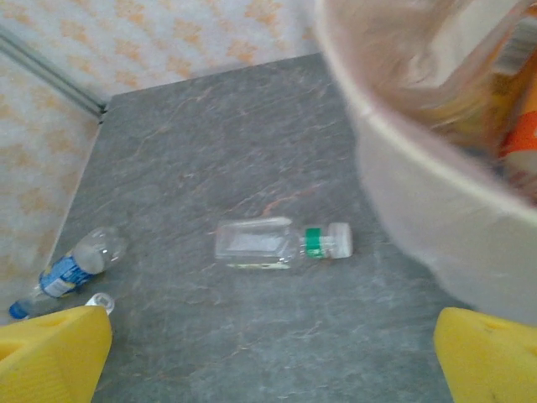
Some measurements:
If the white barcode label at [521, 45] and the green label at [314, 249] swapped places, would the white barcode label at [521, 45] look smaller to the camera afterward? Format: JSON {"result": "yes"}
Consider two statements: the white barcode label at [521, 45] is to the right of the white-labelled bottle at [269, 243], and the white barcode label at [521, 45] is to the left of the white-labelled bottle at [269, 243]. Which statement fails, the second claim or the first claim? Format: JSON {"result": "the second claim"}
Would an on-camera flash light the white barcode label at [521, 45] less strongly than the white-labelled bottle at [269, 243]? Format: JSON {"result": "no"}
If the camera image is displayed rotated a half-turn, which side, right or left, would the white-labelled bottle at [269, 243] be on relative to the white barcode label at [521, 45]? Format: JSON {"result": "right"}
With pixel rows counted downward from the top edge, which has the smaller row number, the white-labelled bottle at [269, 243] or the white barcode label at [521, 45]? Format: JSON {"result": "the white barcode label"}
